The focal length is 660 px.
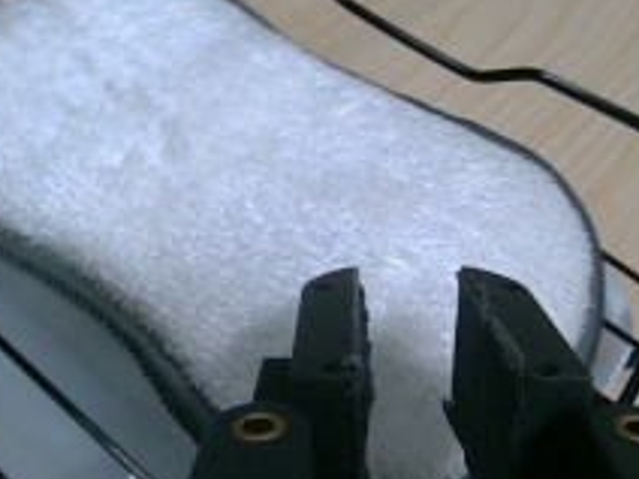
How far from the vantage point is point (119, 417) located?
153 mm

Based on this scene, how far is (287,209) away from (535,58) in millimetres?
167

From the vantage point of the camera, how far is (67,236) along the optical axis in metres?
0.13

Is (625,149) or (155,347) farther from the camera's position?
(625,149)

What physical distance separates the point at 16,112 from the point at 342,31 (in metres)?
0.14

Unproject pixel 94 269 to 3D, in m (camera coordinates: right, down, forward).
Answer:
(-0.041, 0.006, 0.122)

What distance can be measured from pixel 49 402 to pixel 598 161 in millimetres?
186

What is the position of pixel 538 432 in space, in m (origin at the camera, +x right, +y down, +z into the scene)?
(0.025, 0.022, 0.071)

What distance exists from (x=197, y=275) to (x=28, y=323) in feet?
0.22

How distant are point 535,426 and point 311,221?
0.07m

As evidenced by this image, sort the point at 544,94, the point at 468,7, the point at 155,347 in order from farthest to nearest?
the point at 468,7, the point at 544,94, the point at 155,347

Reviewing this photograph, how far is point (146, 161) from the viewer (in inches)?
5.39

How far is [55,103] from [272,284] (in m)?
0.07

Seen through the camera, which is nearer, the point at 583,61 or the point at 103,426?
the point at 103,426

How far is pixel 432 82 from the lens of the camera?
0.24m

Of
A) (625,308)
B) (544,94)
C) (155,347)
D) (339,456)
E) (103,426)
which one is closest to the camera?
(339,456)

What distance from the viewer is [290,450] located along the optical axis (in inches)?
2.54

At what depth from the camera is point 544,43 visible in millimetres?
262

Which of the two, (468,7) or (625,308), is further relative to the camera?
(468,7)

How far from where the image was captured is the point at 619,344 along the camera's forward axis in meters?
0.17

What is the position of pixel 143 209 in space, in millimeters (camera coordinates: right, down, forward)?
(-34, -6, 130)

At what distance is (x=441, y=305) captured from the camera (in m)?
0.12

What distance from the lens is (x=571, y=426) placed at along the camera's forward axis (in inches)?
2.79
